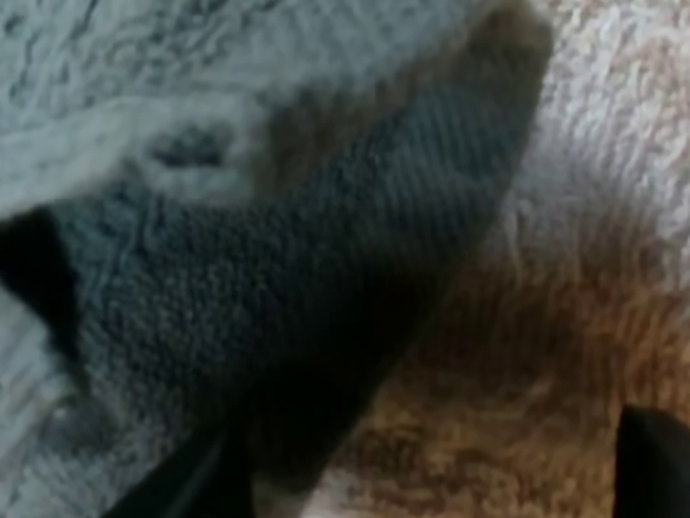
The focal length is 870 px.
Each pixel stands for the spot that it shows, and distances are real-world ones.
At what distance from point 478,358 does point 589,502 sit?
0.090 ft

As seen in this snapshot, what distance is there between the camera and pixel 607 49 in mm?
121

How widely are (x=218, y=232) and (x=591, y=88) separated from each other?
58 millimetres

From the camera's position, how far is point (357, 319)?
0.141m

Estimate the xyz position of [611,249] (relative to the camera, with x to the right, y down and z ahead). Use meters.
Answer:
(0.039, -0.001, 0.125)

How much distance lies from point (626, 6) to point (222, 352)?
7.9 cm

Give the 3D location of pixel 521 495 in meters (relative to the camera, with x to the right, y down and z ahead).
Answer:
(0.027, 0.037, 0.134)

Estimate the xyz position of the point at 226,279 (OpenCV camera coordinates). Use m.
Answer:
(-0.018, 0.003, 0.136)

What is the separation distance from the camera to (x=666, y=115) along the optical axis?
0.393 ft

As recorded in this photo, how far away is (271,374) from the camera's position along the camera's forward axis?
0.140m

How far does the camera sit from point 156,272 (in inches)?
5.43

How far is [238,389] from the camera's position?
14.0 centimetres

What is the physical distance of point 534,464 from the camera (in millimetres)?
133

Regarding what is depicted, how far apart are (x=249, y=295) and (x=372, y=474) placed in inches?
1.41

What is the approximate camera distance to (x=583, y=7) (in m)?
0.121

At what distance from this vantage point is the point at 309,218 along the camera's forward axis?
0.436ft

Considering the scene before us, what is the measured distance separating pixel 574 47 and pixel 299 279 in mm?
53

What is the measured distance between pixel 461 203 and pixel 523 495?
0.047 metres
